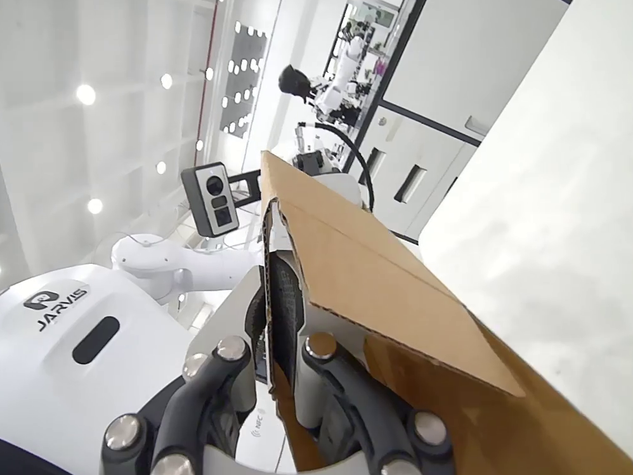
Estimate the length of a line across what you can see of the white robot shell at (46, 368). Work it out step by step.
Real span ≈ 22.1 cm
Edges: (20, 447), (82, 265)
Span in the image = √((82 - 20)² + (447 - 265)²) = 192 px
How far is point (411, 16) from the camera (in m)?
0.666
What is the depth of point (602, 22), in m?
0.353
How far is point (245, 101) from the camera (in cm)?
620.1
